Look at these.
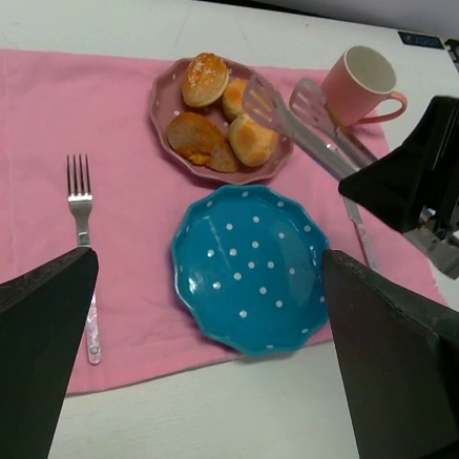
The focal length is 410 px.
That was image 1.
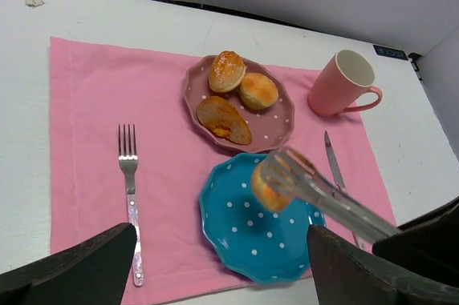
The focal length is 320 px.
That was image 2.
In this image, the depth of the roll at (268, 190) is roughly 371mm.
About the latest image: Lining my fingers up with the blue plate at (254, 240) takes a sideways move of 36mm right.
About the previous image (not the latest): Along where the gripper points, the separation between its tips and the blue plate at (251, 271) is 162mm.
